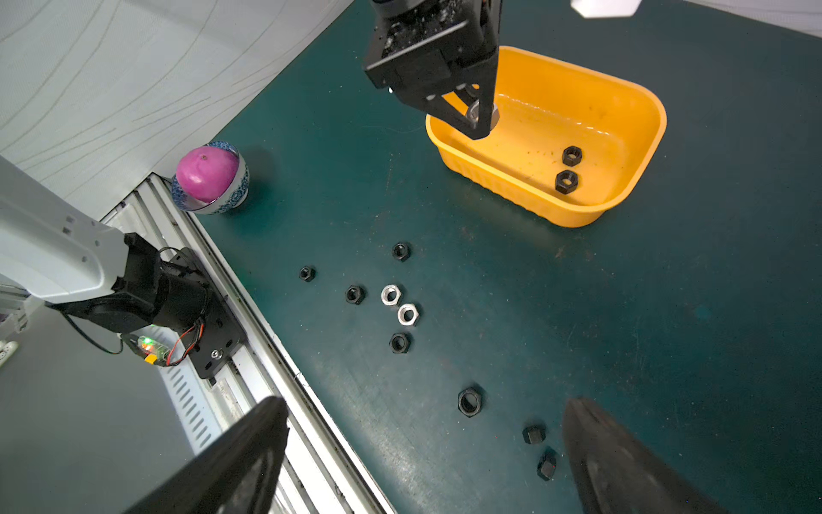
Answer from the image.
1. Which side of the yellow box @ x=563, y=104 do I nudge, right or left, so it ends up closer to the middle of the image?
Right.
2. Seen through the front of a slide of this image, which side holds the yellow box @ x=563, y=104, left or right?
Right.
